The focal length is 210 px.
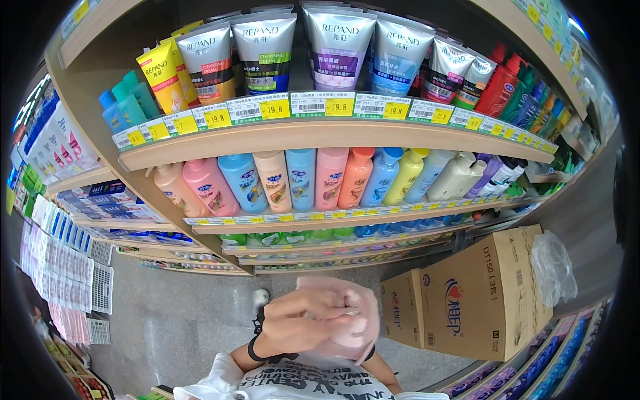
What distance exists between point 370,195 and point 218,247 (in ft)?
1.926

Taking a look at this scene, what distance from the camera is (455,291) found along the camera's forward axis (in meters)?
0.589

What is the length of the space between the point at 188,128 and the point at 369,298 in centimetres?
31.8

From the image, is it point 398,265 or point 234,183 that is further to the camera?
point 398,265

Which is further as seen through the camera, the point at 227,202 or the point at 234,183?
the point at 227,202

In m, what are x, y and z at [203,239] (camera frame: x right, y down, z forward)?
(-0.389, 0.142, 0.603)

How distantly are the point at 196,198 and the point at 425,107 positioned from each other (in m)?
0.523

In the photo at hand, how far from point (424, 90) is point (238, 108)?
0.891 ft

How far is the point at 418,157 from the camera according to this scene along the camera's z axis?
412mm

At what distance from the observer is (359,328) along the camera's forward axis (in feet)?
0.630

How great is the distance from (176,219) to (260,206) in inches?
10.10

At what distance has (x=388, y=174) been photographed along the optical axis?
0.429m

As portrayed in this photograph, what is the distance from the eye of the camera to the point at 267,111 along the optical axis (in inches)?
9.32

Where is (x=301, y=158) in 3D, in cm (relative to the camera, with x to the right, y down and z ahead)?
(-3.0, -7.3, 37.5)

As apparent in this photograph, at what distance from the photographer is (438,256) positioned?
1.350m

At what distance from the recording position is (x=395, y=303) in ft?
3.449

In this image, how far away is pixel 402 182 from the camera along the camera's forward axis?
1.537ft

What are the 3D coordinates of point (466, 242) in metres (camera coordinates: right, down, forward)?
(0.922, 0.280, 1.005)

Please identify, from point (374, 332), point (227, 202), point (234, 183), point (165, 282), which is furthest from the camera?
point (165, 282)

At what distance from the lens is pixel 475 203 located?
1.885ft

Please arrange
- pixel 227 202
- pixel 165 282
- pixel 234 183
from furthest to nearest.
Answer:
pixel 165 282, pixel 227 202, pixel 234 183

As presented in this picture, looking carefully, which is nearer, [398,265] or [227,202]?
[227,202]

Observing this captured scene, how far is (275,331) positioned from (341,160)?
301 millimetres
